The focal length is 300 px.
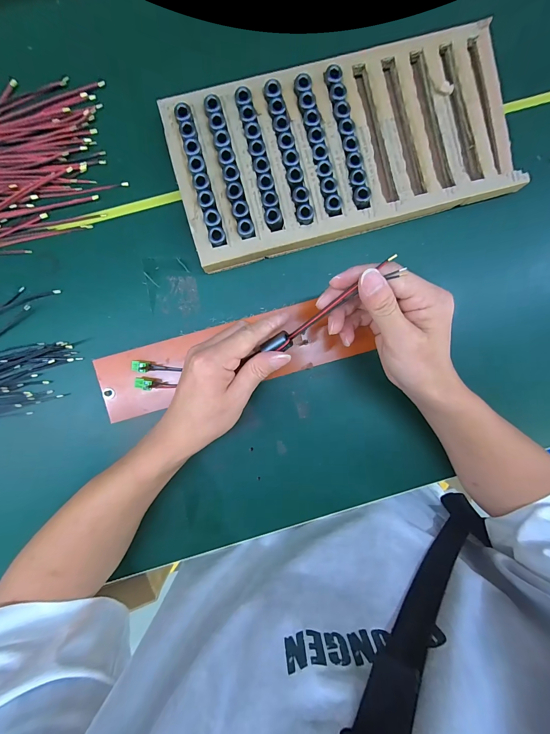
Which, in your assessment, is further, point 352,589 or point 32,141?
point 32,141

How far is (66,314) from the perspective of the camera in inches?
12.99

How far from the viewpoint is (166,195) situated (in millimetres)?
324

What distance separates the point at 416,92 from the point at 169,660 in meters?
0.568

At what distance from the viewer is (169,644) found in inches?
9.13

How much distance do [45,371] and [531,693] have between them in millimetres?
459

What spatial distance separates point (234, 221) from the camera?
0.307 meters

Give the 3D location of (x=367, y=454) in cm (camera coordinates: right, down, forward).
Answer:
(10.8, 10.2, 34.9)

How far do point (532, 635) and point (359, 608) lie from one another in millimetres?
111

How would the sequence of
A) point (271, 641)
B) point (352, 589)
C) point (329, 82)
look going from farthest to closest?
1. point (329, 82)
2. point (352, 589)
3. point (271, 641)

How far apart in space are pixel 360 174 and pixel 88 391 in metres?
0.369

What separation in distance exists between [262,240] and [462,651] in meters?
0.354

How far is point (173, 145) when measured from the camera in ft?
1.003

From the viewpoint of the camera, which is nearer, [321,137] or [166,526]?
[321,137]

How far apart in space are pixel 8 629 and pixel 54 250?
35.1 cm

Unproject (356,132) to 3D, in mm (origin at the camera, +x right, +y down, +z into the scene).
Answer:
(84, -242, 308)

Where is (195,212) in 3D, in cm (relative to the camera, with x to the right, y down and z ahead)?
(-8.2, -15.8, 30.7)

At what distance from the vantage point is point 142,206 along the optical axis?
32.5 cm

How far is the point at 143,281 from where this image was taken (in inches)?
13.11

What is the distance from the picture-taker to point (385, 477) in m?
0.352

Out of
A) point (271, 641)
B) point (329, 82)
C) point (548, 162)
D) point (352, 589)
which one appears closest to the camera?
point (271, 641)

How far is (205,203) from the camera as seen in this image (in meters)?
0.301

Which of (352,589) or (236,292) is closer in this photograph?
(352,589)
